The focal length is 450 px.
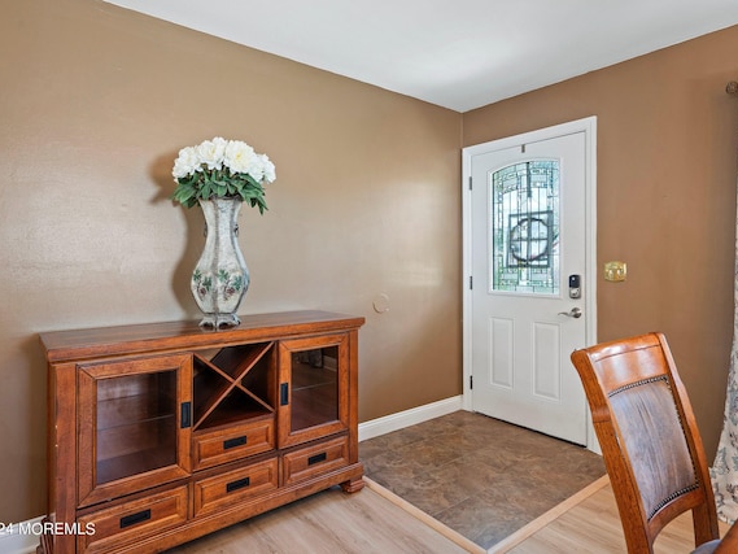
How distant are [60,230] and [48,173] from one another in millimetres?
253

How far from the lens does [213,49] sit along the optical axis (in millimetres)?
2458

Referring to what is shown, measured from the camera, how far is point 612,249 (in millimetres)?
2773

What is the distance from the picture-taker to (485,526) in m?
2.09

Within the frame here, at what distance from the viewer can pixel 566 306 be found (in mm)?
3005

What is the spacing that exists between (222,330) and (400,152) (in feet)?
6.20

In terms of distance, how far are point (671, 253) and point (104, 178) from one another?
3.00 meters

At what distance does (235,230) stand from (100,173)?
67 centimetres

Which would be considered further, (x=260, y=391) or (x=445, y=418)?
(x=445, y=418)

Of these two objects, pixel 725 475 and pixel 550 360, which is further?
pixel 550 360

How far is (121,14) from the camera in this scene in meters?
2.19

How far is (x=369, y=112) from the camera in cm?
309

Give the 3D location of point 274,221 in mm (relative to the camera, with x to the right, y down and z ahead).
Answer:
(-556, -329, 2673)

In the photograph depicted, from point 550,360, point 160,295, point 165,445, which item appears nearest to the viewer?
point 165,445

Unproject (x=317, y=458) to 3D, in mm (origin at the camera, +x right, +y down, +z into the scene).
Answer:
(-264, 932, 2319)

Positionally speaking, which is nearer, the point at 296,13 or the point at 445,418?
the point at 296,13

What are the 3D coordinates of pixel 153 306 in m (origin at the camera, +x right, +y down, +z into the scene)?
(-1.08, 0.15, 2.28)

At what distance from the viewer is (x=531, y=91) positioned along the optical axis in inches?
125

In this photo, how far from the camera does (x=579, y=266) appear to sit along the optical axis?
294 centimetres

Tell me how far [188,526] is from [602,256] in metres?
2.69

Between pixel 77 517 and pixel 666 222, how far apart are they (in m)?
3.13

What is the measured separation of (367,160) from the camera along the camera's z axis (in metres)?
3.09

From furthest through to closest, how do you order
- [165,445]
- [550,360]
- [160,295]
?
[550,360], [160,295], [165,445]
